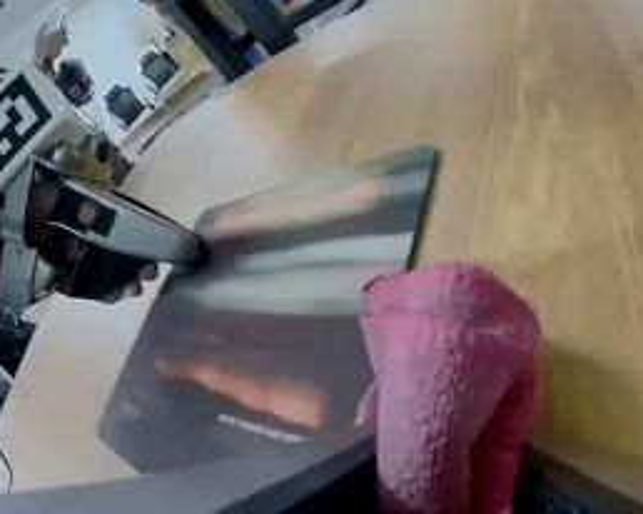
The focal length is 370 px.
distance camera to pixel (x=302, y=268)	0.201 m
pixel (x=195, y=380) depth estimate	0.211 m
depth of pixel (x=188, y=405)	0.203 m
camera range to pixel (x=462, y=31)	0.251 m
